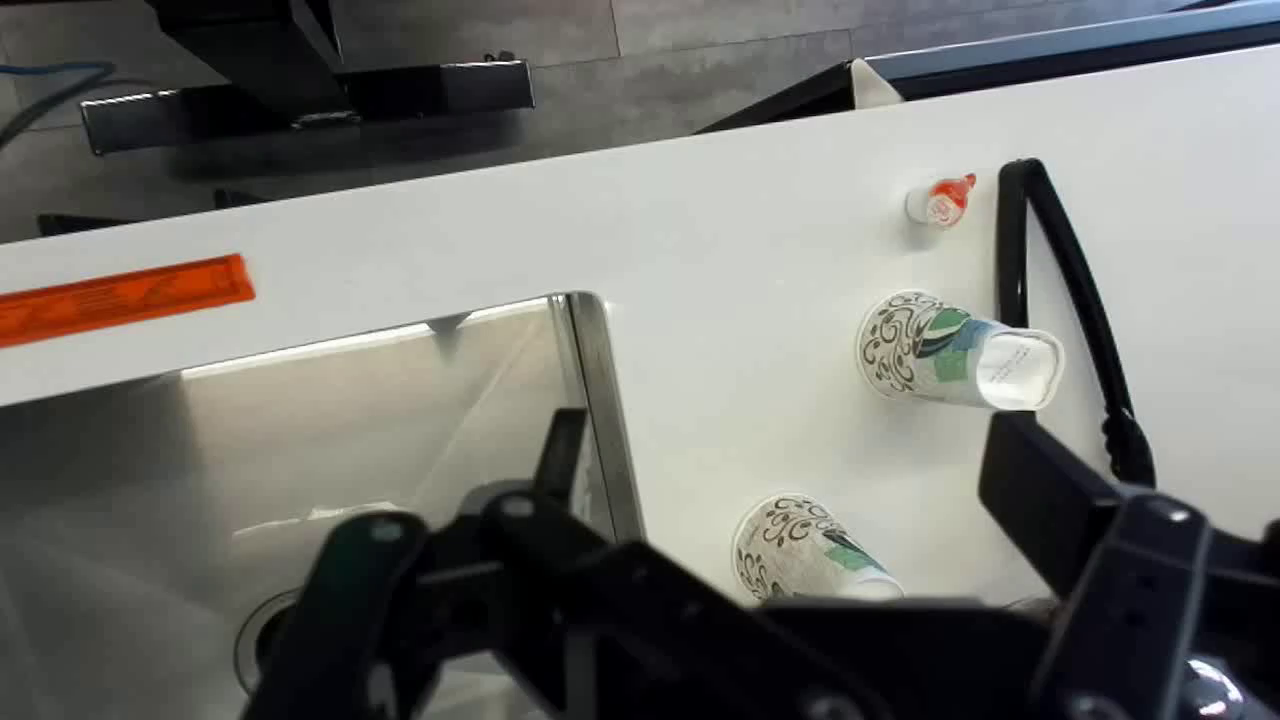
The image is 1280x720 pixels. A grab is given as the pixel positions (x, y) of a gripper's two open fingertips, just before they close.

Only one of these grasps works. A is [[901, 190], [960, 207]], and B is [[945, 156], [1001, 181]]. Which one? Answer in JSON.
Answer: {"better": "A", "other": "slips"}

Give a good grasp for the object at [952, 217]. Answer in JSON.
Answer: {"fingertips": [[919, 257], [955, 142]]}

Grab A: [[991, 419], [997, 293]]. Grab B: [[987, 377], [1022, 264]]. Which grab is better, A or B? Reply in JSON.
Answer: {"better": "A", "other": "finger_hits_object"}

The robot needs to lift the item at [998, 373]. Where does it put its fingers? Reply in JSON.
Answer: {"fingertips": [[958, 419], [990, 306]]}

